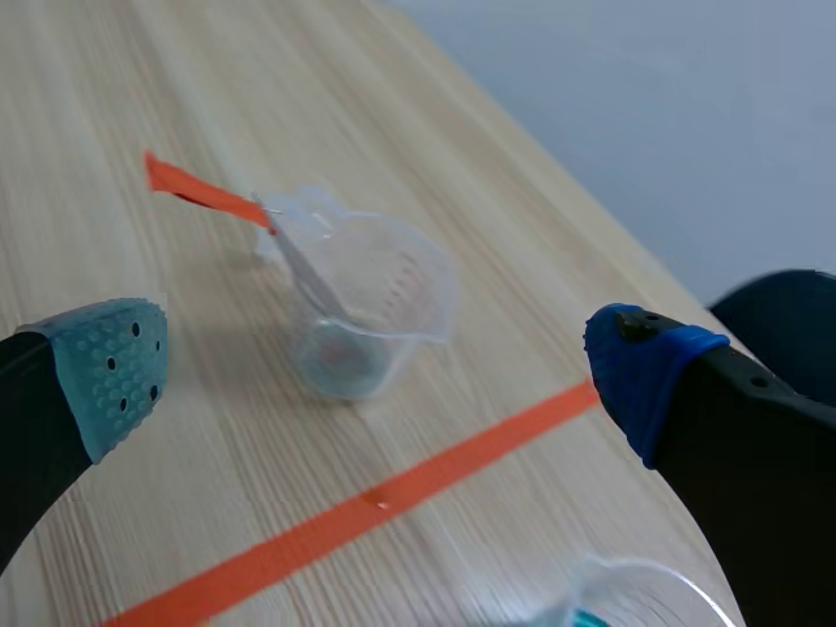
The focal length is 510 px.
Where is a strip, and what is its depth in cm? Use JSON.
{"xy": [222, 587], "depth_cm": 23.3}
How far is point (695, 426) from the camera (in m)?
0.080
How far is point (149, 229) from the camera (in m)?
0.356
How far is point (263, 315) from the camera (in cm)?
33.9
